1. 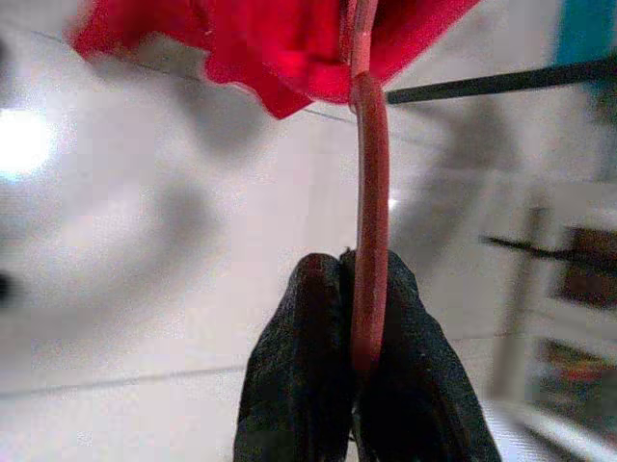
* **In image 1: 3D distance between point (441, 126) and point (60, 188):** 79.5cm
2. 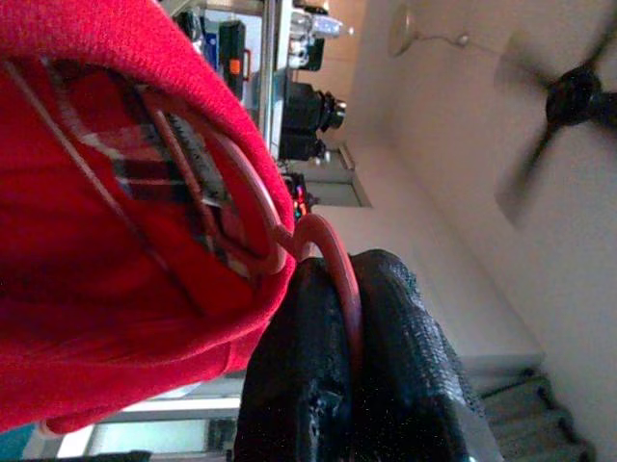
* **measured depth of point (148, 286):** 15.9cm
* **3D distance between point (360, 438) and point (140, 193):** 12.0cm
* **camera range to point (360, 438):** 6.1cm
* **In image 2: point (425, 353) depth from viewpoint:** 6.0cm
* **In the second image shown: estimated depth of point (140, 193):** 14.5cm
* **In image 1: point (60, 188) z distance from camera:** 58.1cm
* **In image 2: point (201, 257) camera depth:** 14.7cm
